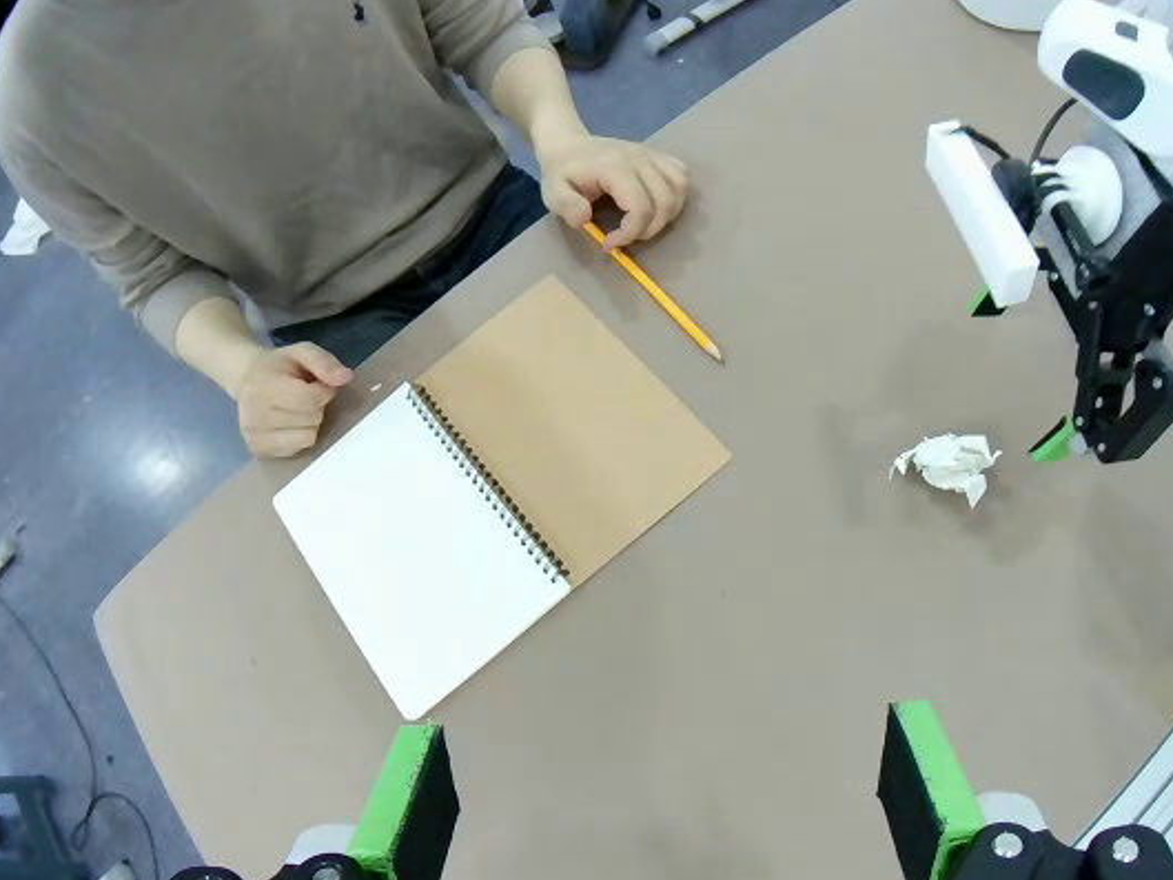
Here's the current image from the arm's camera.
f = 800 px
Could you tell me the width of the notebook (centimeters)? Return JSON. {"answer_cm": 27.8}
